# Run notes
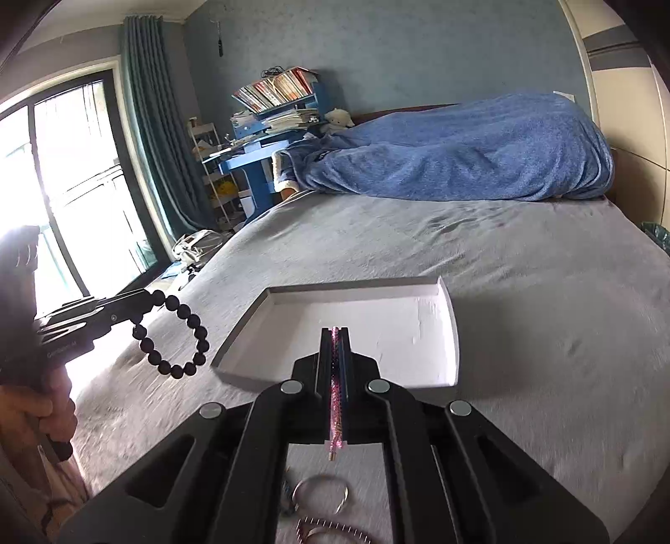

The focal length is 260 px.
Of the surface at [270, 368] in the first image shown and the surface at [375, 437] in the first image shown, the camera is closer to the surface at [375, 437] in the first image shown.
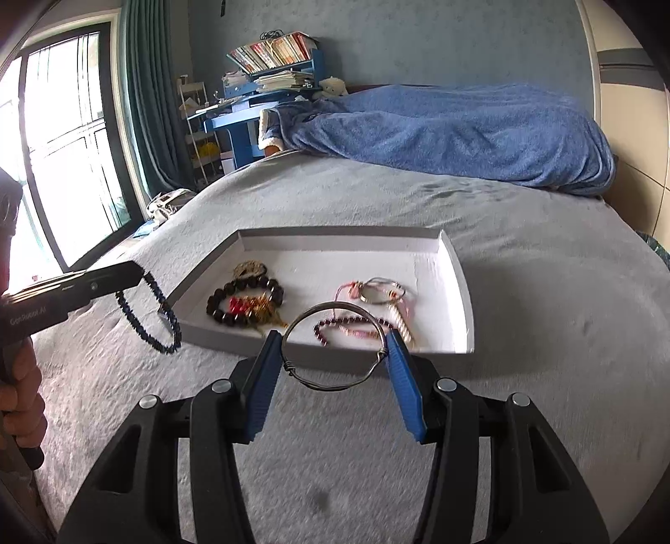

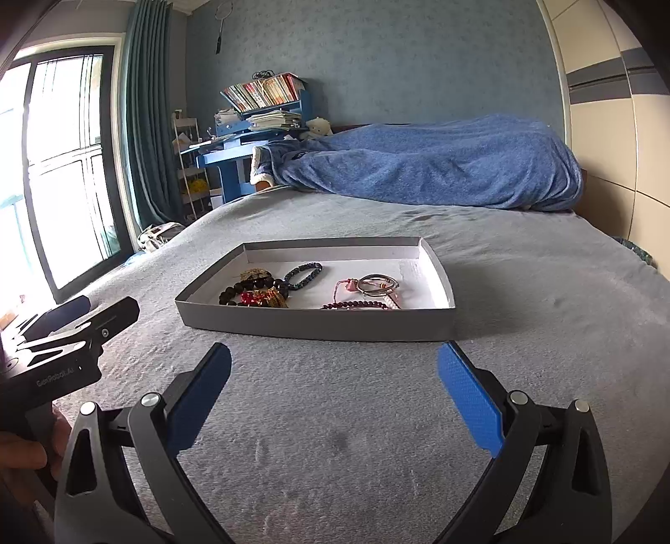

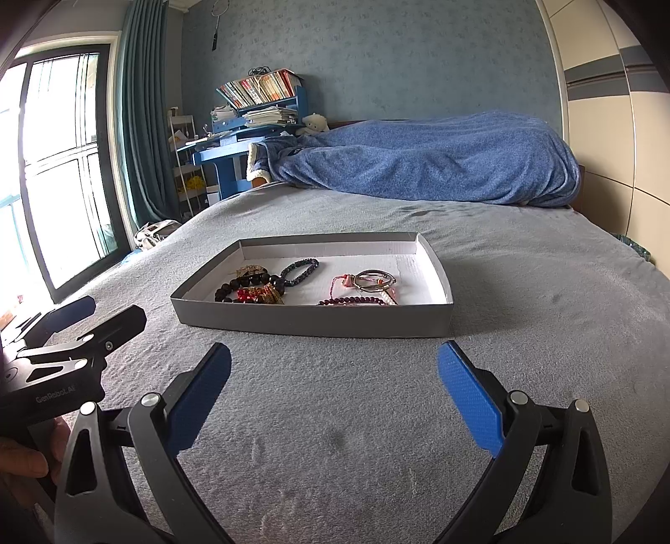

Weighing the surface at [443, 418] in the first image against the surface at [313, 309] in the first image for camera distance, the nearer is the surface at [443, 418] in the first image.
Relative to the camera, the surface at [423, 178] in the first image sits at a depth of 82.2 centimetres.
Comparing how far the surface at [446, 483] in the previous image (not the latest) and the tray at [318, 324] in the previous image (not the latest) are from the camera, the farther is the tray at [318, 324] in the previous image (not the latest).
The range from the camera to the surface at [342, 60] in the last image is 134.3 centimetres.
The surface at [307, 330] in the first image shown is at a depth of 37.8 centimetres.
